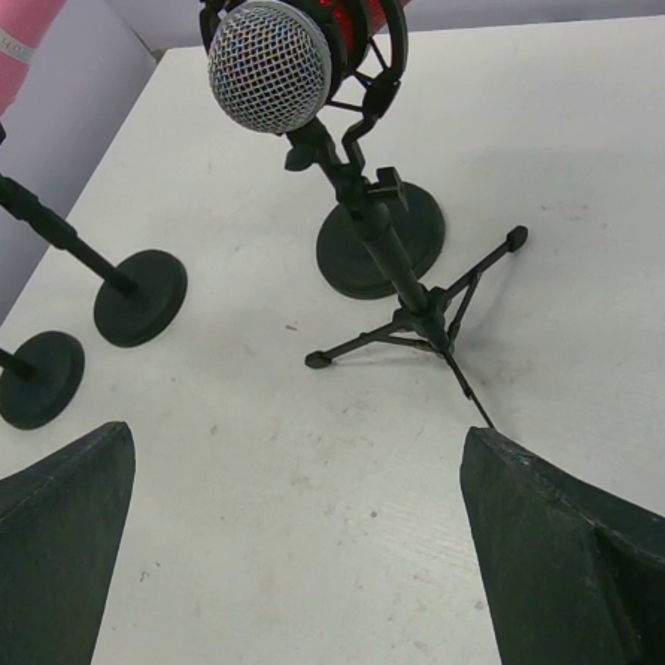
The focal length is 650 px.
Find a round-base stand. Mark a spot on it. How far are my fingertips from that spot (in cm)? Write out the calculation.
Where the fingertips would meet: pixel (296, 436), depth ≈ 14.9 cm
Round-base stand: pixel (36, 398), depth ≈ 65.9 cm
Forward = object depth - fingertip depth = 65.9 - 14.9 = 51.0 cm
Right of the fingertips ≈ -27.6 cm
Down from the fingertips ≈ 2.5 cm
Distance = √(forward² + right² + down²) = √(51.0² + (-27.6)² + 2.5²) = 58.0 cm
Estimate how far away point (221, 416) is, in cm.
56.1
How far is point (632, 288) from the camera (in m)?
0.450
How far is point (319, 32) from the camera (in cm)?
25.3
